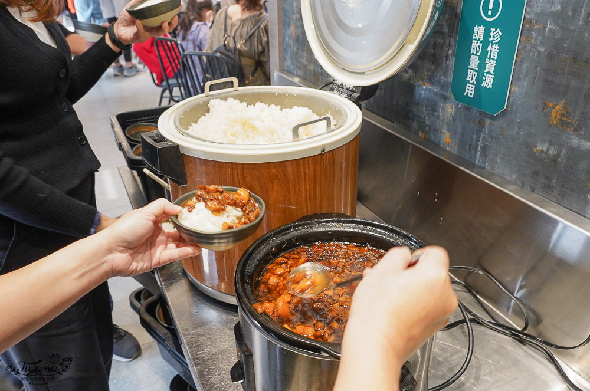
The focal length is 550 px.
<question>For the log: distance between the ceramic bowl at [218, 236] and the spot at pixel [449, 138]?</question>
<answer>56.4 centimetres</answer>
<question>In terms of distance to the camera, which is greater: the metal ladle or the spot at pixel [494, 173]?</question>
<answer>The spot at pixel [494, 173]</answer>
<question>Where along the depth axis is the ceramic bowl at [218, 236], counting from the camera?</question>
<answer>78.3 centimetres</answer>
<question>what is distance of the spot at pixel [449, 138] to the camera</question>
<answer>111.1 centimetres</answer>
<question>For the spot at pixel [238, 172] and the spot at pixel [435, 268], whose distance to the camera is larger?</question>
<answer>The spot at pixel [238, 172]</answer>
